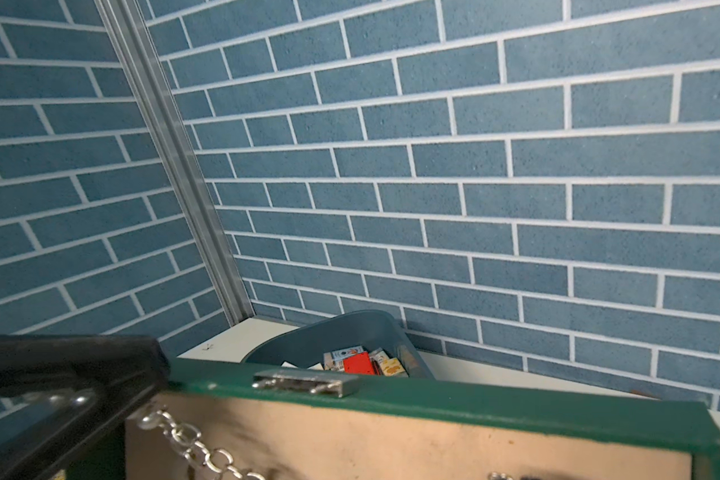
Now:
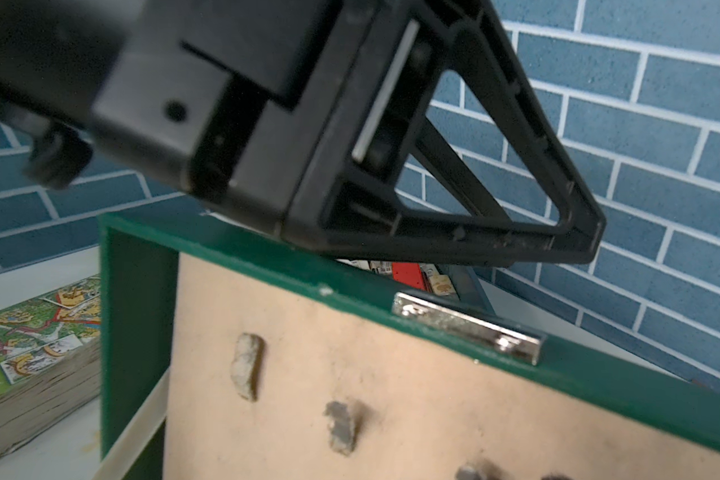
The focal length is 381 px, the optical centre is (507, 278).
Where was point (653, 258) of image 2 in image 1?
[566, 294]
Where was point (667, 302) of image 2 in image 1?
[588, 328]
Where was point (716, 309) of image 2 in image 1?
[627, 322]
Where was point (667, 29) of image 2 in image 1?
[518, 119]
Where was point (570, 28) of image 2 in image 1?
[449, 133]
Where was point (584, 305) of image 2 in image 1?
[525, 351]
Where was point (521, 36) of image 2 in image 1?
[415, 146]
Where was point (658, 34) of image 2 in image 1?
[513, 124]
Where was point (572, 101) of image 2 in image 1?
[466, 185]
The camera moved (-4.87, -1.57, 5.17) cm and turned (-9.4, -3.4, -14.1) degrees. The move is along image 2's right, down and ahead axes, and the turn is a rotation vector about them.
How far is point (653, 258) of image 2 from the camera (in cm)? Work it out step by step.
Match in image 1: (566, 294)
Lens distortion: small
With the camera's turn undone = (566, 294) rotated by (9.4, 3.4, 14.1) degrees = (591, 249)
Parallax in x = 591 − 653 = -62 px
Pixels from centre = 591 − 507 = 84 px
Depth = (focal length × move right − pixels from centre × move ahead) ÷ parallax = (381 × (-4.87) − 84 × 5.17) ÷ (-62) = (-1855.47 − 434.28) ÷ (-62) = -2289.75 ÷ (-62) = 36.9 cm
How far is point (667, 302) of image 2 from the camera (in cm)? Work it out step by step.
Match in image 1: (588, 328)
Lens distortion: small
With the camera's turn undone = (588, 328) rotated by (9.4, 3.4, 14.1) degrees = (604, 287)
Parallax in x = 604 − 667 = -63 px
Pixels from centre = 604 − 507 = 97 px
Depth = (focal length × move right − pixels from centre × move ahead) ÷ parallax = (381 × (-4.87) − 97 × 5.17) ÷ (-63) = (-1855.47 − 501.49) ÷ (-63) = -2356.96 ÷ (-63) = 37.4 cm
